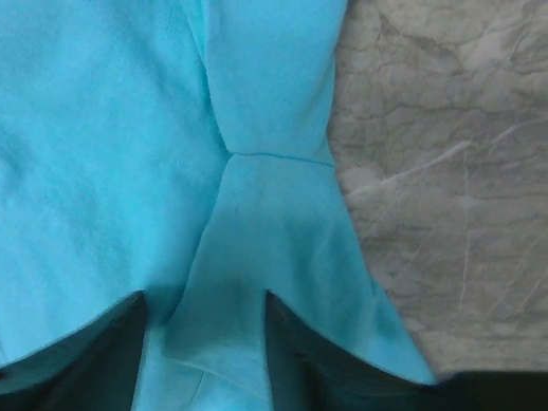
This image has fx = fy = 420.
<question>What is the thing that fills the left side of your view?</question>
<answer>It is a piece of soft fabric, probably a garment such as a t-shirt.</answer>
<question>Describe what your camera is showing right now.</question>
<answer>A bright turquoise garment with a visible seam lies on a grey, marble-patterned surface, with the dark, blurry tips of my gripper at the bottom of the view.</answer>
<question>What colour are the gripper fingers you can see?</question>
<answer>They are black.</answer>
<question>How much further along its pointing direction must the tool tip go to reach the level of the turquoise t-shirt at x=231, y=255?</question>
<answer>10mm</answer>
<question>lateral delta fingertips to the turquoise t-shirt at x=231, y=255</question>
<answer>right: 10mm</answer>
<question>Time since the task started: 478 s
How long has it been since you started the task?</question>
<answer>478 seconds</answer>
